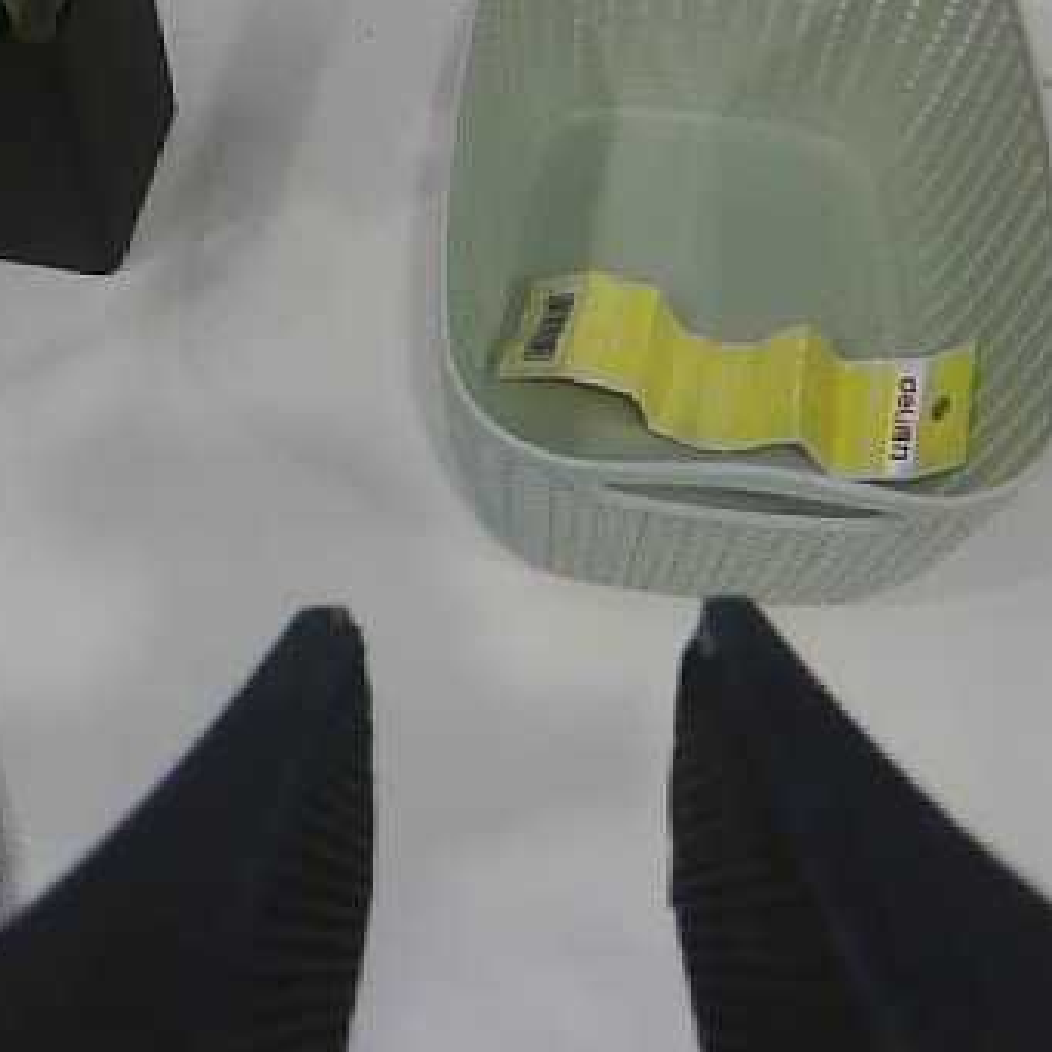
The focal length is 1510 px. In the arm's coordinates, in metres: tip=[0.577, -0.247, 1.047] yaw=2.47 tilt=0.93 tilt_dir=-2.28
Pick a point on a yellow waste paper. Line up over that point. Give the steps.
Yellow waste paper: pixel (883, 418)
Where the gripper would land: (445, 988)
Error right in the picture ≈ 0.126 m
Error up in the picture ≈ 0.150 m
Picture right, in the arm's axes = (cos(yaw), sin(yaw)) = (cos(2.47), sin(2.47)) = (-0.783, 0.622)
Picture up, in the arm's axes = (-sin(yaw), cos(yaw)) = (-0.622, -0.783)
Move = error right × picture right + error up × picture up = 0.126 × (-0.783, 0.622) + 0.150 × (-0.622, -0.783) = (-0.192, -0.039) m
Target = tip + move = (0.577, -0.247) + (-0.192, -0.039) = (0.385, -0.286) m
Length of the move = √((-0.192)² + (-0.039)²) = 0.196 m
Already lined up (within 0.02 m)? 0.196 ≥ 0.02, so no
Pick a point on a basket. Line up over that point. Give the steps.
Basket: pixel (748, 112)
Where the gripper would land: (445, 988)
Error right in the picture ≈ 0.101 m
Error up in the picture ≈ 0.273 m
Picture right, in the arm's axes = (cos(yaw), sin(yaw)) = (cos(2.47), sin(2.47)) = (-0.783, 0.622)
Picture up, in the arm's axes = (-sin(yaw), cos(yaw)) = (-0.622, -0.783)
Move = error right × picture right + error up × picture up = 0.101 × (-0.783, 0.622) + 0.273 × (-0.622, -0.783) = (-0.249, -0.151) m
Target = tip + move = (0.577, -0.247) + (-0.249, -0.151) = (0.328, -0.398) m
Length of the move = √((-0.249)² + (-0.151)²) = 0.291 m
Already lined up (within 0.02 m)? 0.291 ≥ 0.02, so no
